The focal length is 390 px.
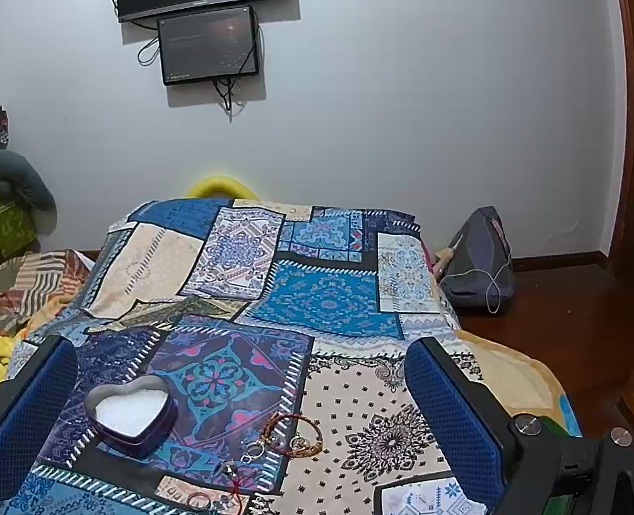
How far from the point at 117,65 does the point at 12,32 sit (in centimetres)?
67.0

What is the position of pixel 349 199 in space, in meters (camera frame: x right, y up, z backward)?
(0.145, 0.247, -1.671)

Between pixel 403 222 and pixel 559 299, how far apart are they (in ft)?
4.044

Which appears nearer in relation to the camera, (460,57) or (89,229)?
(460,57)

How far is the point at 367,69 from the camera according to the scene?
1.437m

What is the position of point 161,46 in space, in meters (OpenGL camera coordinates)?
(-0.584, 0.836, -1.286)

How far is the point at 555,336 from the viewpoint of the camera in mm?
1409

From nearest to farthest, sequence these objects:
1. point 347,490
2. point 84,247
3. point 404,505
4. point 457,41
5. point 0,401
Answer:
point 0,401 < point 404,505 < point 347,490 < point 457,41 < point 84,247

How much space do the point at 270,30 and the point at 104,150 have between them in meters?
0.908

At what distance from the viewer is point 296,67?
4.671ft

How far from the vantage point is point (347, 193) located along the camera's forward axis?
1.658 metres

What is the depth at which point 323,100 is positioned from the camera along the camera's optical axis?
4.877ft

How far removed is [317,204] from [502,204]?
2.932 feet

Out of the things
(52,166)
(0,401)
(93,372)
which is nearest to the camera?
(0,401)

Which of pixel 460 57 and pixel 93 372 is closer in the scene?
pixel 93 372

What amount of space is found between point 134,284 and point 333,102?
1.117m

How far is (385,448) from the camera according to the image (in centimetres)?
35.9

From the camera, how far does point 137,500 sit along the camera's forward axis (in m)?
0.278

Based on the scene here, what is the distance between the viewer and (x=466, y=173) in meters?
1.634

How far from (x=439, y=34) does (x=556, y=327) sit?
1315 mm

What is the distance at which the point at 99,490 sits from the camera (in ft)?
0.909

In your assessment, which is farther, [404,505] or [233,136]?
[233,136]

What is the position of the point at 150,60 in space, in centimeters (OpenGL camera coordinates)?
(-66.7, 83.0, -136.9)
